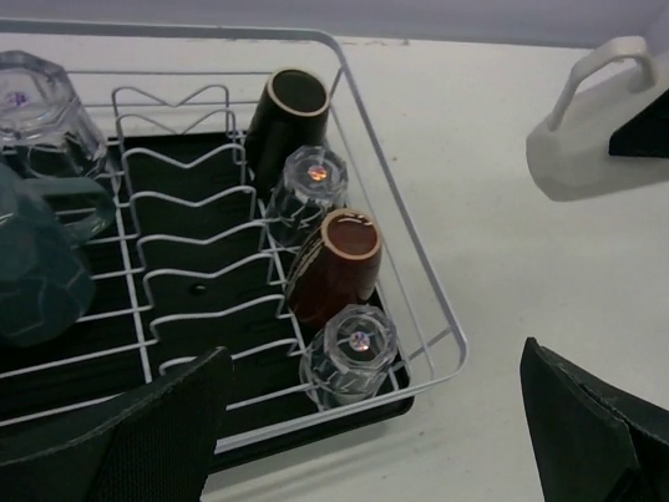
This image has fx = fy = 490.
Pulling the grey-blue faceted mug to centre it in the picture: is the trailing edge its right or left side? -> left
Between the round dark brown cup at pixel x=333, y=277 and the grey-blue faceted mug, which has the larger pixel column number, counting from the image's left edge: the grey-blue faceted mug or the round dark brown cup? -> the round dark brown cup
